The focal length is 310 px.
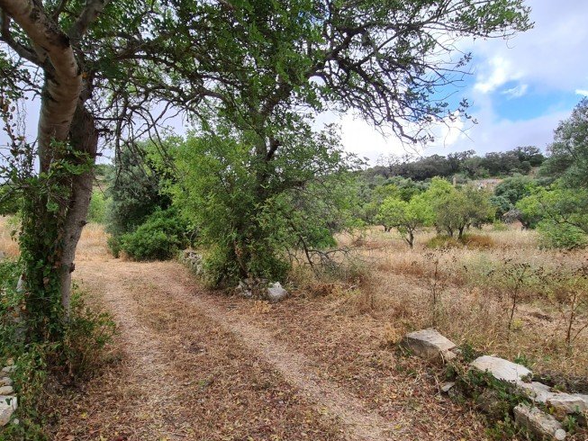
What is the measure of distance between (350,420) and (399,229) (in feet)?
60.4

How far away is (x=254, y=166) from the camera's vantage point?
735 centimetres

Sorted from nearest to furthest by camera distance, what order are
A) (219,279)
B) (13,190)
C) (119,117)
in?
(13,190) → (119,117) → (219,279)

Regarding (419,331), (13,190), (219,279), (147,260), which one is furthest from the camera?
(147,260)

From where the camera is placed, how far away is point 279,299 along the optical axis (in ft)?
22.1

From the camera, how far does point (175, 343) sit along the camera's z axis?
461 centimetres

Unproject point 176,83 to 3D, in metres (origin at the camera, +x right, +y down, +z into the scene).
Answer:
(-1.46, -1.65, 3.78)

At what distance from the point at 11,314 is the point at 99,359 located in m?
1.10

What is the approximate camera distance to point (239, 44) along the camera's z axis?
2788 mm

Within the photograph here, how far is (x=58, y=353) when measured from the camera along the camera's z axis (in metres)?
3.19

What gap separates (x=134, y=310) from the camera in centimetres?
602

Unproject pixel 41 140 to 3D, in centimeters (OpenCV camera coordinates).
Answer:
(-254, -79, 296)

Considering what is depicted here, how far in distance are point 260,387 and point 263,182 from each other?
16.5 feet

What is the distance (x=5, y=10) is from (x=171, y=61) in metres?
1.86

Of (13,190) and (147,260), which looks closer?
(13,190)

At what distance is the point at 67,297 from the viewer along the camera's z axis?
11.1 feet

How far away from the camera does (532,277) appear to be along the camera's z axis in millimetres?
8076

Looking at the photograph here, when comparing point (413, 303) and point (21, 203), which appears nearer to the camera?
point (21, 203)

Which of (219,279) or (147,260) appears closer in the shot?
(219,279)

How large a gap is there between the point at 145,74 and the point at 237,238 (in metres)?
3.98

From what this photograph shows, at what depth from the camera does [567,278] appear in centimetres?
676

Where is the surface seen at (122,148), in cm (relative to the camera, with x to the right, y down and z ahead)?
(-251, -102, 434)

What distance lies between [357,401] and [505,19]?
21.3 feet
